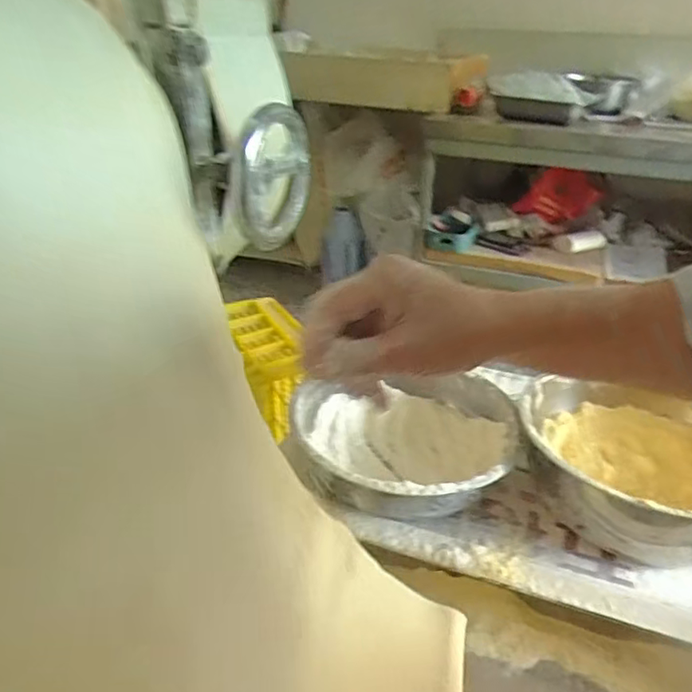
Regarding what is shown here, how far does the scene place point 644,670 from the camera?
1.582 ft

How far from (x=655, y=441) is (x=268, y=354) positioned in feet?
1.963

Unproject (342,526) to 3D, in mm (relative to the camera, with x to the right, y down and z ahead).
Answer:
(-3, 143, 463)

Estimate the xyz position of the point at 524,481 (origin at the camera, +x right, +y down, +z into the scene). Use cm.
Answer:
(19.5, 14.8, 63.8)

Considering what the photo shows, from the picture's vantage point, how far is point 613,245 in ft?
6.683

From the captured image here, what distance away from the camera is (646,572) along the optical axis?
0.534 meters

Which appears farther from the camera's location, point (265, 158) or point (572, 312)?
point (265, 158)

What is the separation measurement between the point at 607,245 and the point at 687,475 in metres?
1.575

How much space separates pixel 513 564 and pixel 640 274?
1732 millimetres

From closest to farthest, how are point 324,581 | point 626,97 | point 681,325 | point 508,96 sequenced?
point 681,325 → point 324,581 → point 508,96 → point 626,97

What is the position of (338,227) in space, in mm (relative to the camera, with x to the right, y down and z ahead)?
(-28, -440, 2173)

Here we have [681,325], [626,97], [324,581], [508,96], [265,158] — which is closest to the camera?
[681,325]

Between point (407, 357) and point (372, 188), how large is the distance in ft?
6.485

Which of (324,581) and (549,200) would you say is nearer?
(324,581)

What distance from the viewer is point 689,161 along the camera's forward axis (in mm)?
1566

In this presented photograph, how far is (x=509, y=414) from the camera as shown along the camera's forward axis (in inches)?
25.66

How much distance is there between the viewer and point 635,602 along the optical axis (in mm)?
482

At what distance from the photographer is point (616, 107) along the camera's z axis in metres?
2.007

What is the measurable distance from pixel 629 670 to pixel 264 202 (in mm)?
476

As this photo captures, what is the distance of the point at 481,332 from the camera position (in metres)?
0.337

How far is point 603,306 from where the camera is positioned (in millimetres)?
356

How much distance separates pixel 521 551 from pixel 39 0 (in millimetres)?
551

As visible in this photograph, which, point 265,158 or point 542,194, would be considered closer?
point 265,158
